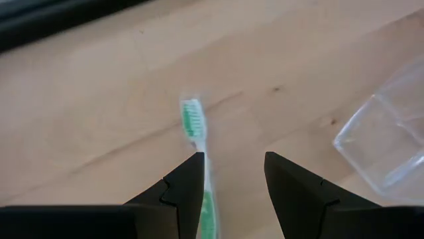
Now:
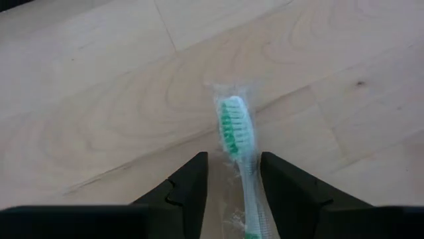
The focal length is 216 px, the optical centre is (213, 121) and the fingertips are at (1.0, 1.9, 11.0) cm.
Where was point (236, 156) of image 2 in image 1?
[194, 138]
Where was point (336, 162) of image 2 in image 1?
[262, 142]
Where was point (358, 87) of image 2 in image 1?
[276, 92]
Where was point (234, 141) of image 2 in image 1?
[192, 128]
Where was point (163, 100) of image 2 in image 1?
[141, 104]
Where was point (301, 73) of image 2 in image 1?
[237, 83]
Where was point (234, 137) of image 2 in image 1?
[192, 126]
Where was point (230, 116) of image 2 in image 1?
[190, 112]
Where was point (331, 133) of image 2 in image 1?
[258, 123]
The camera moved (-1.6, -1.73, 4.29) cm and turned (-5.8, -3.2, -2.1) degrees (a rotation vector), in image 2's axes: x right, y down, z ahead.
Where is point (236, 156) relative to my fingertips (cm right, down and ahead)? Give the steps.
Same point in image 1: (194, 138)
Lens distortion: small
Corrected for the turn = (194, 138) rotated by (5.8, 3.2, 2.1) degrees = (206, 116)
Disparity in y = 116 - 156 = -40 px
Pixels from centre = 116 - 121 = -5 px
Depth = (focal length * move down - pixels from centre * move ahead) / disparity = (216 * (-1.73) - (-5) * 4.29) / (-40) = (-373.68 - (-21.45)) / (-40) = -352.23 / (-40) = 8.8 cm
Right of the camera = (x - centre x) * depth / focal length = (236 - 213) * 8.8 / 216 = 0.9 cm
Down from the camera = (y - centre y) * depth / focal length = (156 - 121) * 8.8 / 216 = 1.4 cm
Offset = (right, down, depth) - fingertips = (0.9, 1.4, 8.8) - (1.0, 1.9, 11.0) = (-0.1, -0.5, -2.2) cm
Would closing now pinch that exact spot? maybe
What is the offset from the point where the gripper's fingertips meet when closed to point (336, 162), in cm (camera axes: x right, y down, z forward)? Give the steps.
Same point in image 1: (262, 142)
Lens distortion: small
Corrected for the turn = (262, 142) rotated by (5.8, 3.2, 2.1) degrees = (274, 122)
Disparity in x = 274 - 336 = -62 px
Pixels from centre = 274 - 213 = 61 px
Depth = (focal length * move right - pixels from centre * move ahead) / disparity = (216 * (-1.6) - 61 * 4.29) / (-62) = (-345.6 - 261.69) / (-62) = -607.29 / (-62) = 9.8 cm
Right of the camera = (x - centre x) * depth / focal length = (336 - 213) * 9.8 / 216 = 5.6 cm
Down from the camera = (y - centre y) * depth / focal length = (162 - 121) * 9.8 / 216 = 1.9 cm
Offset = (right, down, depth) - fingertips = (5.6, 1.9, 9.8) - (1.0, 1.9, 11.0) = (4.6, 0.0, -1.2) cm
Would closing now pinch that exact spot? maybe
